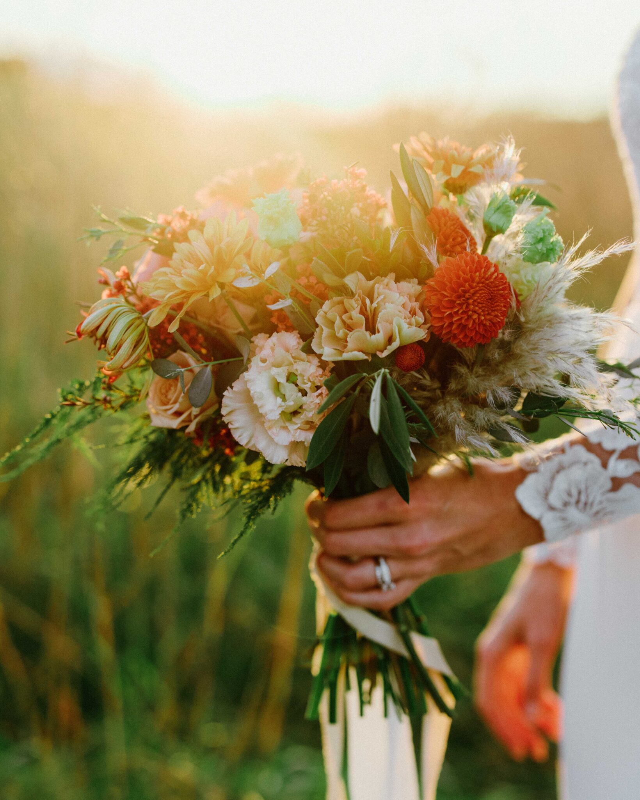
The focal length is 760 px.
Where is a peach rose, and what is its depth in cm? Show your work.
Position in the image: (175, 401)
Endpoints: (176, 353), (178, 427)
Span in pixels = √((178 − 176)² + (427 − 353)²) = 74 px
Physical span ≈ 4.5 cm
Distance from the camera = focal length × physical span ÷ span in pixels = 760 × 4.5 ÷ 74 = 46.2 cm
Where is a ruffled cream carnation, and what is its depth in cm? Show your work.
Position in the image: (278, 400)
Endpoints: (269, 461), (287, 331)
Span in pixels = √((287 − 269)² + (461 − 331)²) = 131 px
Physical span ≈ 7.4 cm
Distance from the camera = focal length × physical span ÷ span in pixels = 760 × 7.4 ÷ 131 = 42.9 cm
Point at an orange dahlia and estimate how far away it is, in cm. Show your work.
Position in the image: (467, 300)
Endpoints: (462, 346), (473, 253)
Span in pixels = √((473 − 462)² + (346 − 253)²) = 94 px
Physical span ≈ 5.0 cm
Distance from the camera = focal length × physical span ÷ span in pixels = 760 × 5.0 ÷ 94 = 40.4 cm
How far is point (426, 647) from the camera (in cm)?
57.6
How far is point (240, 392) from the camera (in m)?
0.433
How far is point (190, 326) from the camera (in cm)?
45.0
